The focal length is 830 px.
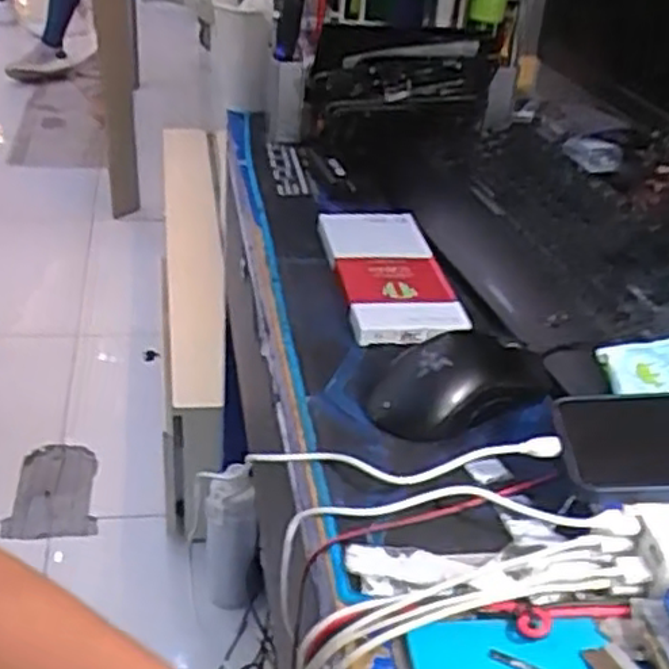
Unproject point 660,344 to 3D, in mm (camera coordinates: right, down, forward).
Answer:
(210, 8, 555)

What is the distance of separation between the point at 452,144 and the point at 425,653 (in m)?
0.596

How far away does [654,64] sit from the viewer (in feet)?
3.118

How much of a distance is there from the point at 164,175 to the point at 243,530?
5.445ft

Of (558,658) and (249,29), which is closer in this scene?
(558,658)

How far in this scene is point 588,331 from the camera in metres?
0.610

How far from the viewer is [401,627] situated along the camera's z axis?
388 mm

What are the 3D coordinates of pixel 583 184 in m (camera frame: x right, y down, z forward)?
(0.237, -0.141, 0.835)

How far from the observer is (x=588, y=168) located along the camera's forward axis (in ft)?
2.904

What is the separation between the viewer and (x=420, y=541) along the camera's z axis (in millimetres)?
450

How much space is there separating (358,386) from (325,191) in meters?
0.331

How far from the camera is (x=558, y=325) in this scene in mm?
615

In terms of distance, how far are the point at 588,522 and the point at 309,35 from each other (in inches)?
26.37

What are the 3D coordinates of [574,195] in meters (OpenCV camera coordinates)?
(0.223, -0.127, 0.808)

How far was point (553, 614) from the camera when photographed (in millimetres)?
405

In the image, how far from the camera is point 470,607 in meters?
0.401

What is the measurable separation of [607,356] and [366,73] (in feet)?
1.471

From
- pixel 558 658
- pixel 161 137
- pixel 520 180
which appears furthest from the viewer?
pixel 161 137

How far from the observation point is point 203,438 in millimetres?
1375

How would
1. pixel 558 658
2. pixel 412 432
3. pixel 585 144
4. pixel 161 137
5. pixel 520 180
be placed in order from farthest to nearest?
pixel 161 137
pixel 585 144
pixel 520 180
pixel 412 432
pixel 558 658

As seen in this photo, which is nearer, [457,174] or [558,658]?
[558,658]

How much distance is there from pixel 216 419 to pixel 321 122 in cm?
59.5
